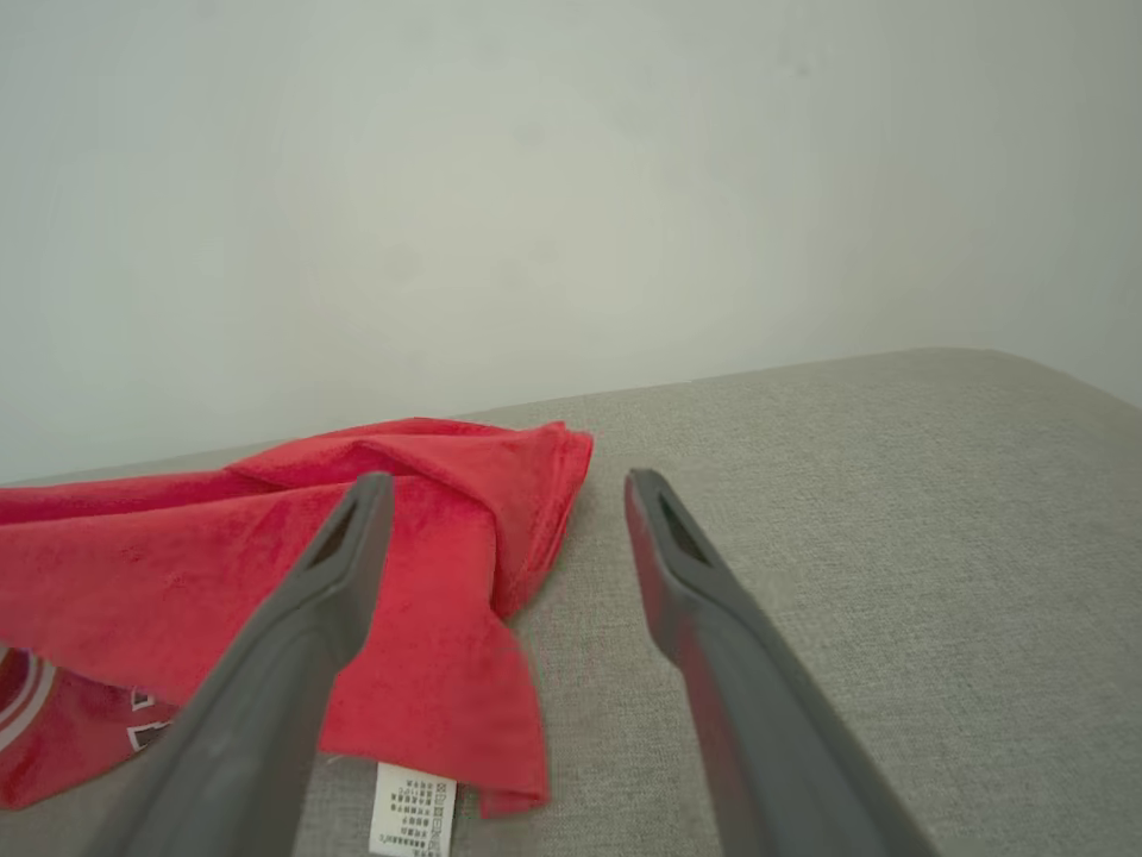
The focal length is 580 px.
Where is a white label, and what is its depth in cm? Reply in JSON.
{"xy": [409, 823], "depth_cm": 18.6}
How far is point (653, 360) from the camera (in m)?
0.602
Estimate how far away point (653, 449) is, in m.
0.352
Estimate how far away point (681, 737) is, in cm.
19.5
